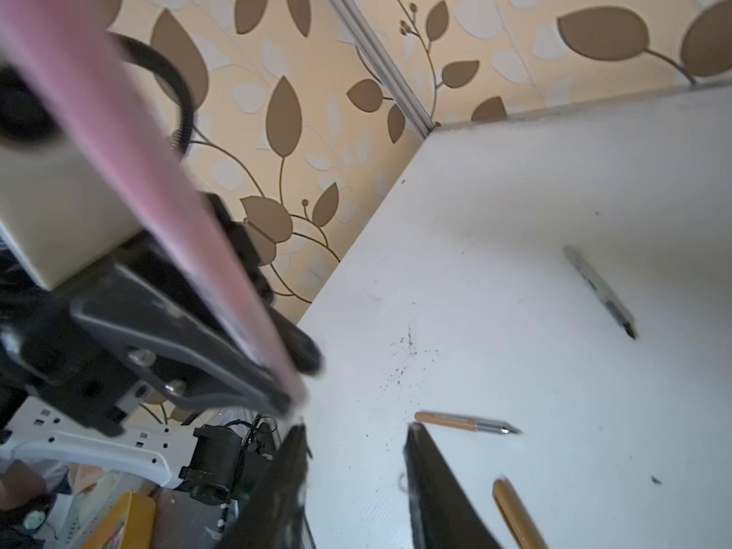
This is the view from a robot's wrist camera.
For alignment with the pale green pen seen at (x=600, y=290), what lateral step should the arm take?
(a) left by 26cm (b) right by 26cm
-> b
move needed by the fingertips to reach the brown cap seen at (x=518, y=515), gripper frame
(a) right by 15cm, up by 22cm, forward by 9cm (b) left by 15cm, up by 22cm, forward by 9cm (c) left by 15cm, down by 22cm, forward by 9cm (d) right by 15cm, down by 22cm, forward by 9cm
-> d
Relative to the gripper, is the brown pen seen at (x=463, y=422) on the left?
(a) No (b) Yes
-> a
how much further does the gripper need to advance to be level with the pale green pen seen at (x=600, y=290)
(a) 41cm (b) 12cm (c) 22cm (d) 77cm
-> c
What forward distance along the gripper's axis separates the fingertips from the brown pen seen at (x=463, y=422)?
(a) 9cm (b) 18cm
-> b
